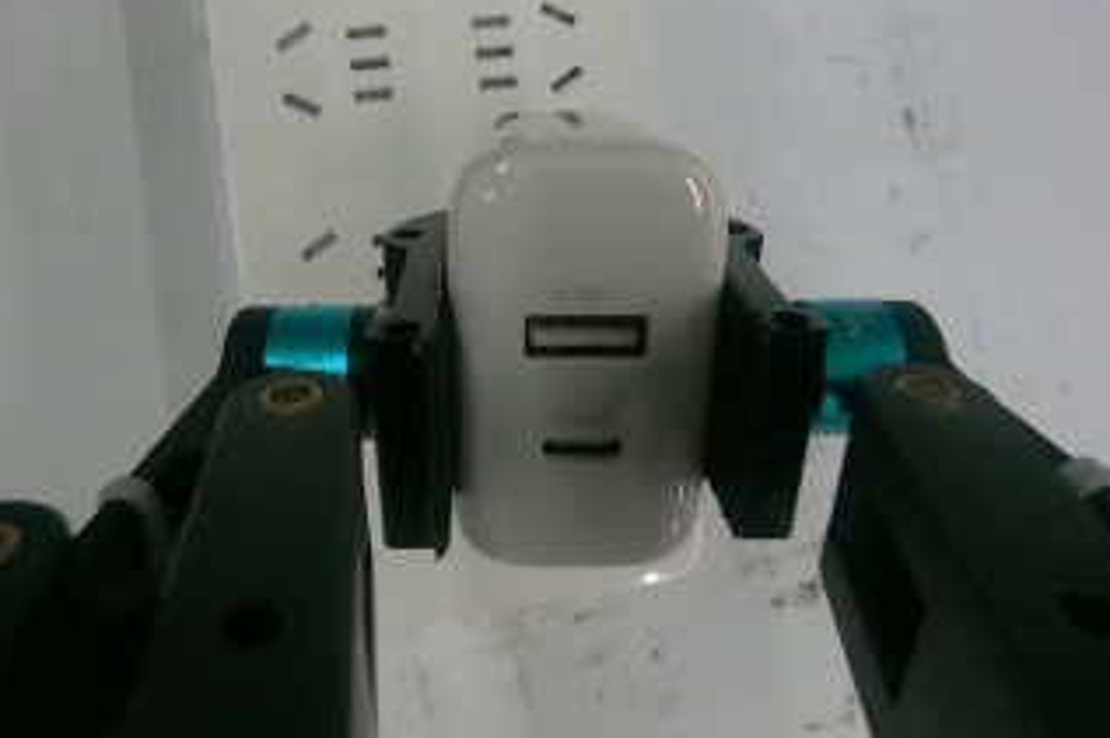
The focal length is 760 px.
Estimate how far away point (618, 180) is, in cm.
8.9
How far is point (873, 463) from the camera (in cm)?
7.0
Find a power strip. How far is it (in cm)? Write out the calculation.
Location: (292, 162)
Edge pixels: (223, 108), (634, 63)
Apparent size = sqrt((634 - 223)^2 + (108 - 63)^2) = 413 px
Actual size: about 8.4 cm
Distance = focal length * actual size / apparent size = 760 * 8.4 / 413 = 15.5 cm
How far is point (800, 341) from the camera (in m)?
0.080
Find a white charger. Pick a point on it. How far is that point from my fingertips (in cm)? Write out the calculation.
Where the fingertips would meet: pixel (563, 362), depth: about 11.2 cm
White charger: pixel (586, 365), depth: about 9.4 cm
Ahead = object depth - fingertip depth = 9.4 - 11.2 = -1.8 cm
Right of the fingertips: about 0.1 cm
Down from the fingertips: about -0.1 cm
Total distance = sqrt(ahead^2 + right^2 + down^2) = sqrt((-1.8)^2 + 0.1^2 + (-0.1)^2) = 1.8 cm
